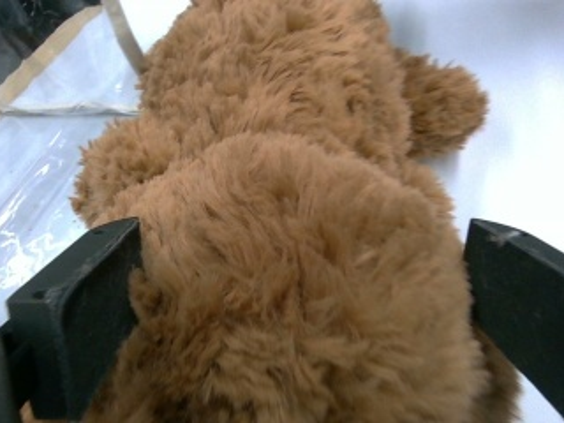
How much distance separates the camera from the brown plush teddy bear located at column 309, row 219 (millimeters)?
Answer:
92 mm
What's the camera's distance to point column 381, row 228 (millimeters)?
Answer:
93 mm
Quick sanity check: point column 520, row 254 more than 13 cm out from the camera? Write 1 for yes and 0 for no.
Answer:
0
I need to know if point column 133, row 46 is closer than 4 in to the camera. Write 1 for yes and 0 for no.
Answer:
0
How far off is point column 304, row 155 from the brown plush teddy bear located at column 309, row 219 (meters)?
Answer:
0.018 m
